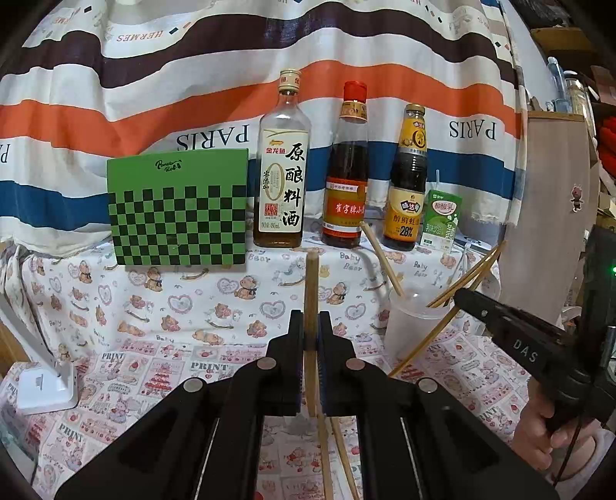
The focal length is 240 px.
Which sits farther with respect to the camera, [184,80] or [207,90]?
[207,90]

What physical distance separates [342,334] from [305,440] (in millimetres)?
204

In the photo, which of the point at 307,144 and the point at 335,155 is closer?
the point at 307,144

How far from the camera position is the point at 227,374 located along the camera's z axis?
276 millimetres

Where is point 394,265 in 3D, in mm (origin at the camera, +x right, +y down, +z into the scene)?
(135, 14, 348)

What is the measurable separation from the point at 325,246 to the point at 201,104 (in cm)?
28.8

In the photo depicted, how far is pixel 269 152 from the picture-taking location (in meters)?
0.278

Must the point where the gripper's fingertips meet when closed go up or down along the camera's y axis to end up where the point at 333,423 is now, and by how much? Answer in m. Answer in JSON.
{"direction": "down", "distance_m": 0.152}

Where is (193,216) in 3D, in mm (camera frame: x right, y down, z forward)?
(-123, -44, 235)

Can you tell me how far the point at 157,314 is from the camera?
28.6cm

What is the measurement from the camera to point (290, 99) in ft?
0.881

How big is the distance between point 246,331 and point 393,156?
35.6cm

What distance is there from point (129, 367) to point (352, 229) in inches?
15.29

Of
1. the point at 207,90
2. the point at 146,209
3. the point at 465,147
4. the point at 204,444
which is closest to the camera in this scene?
the point at 204,444

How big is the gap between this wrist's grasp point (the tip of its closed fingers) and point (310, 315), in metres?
0.028

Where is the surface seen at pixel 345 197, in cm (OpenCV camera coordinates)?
(5.4, -8.4, 32.3)

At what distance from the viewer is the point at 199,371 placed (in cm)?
27.0

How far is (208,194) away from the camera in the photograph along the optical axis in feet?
0.755

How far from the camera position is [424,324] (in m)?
0.288

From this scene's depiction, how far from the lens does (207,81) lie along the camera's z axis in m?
0.242

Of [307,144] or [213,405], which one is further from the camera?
[307,144]

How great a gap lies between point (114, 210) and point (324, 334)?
0.883ft

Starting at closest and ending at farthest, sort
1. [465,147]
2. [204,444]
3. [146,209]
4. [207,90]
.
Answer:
[204,444]
[146,209]
[207,90]
[465,147]

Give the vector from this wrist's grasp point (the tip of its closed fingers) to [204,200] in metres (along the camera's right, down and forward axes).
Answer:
(-0.109, -0.095, 0.101)

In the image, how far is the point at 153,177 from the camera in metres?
0.206

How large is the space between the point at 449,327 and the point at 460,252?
0.148 m

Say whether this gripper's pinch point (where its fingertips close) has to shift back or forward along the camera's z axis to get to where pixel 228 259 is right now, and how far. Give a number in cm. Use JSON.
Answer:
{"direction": "forward", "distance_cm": 13.5}
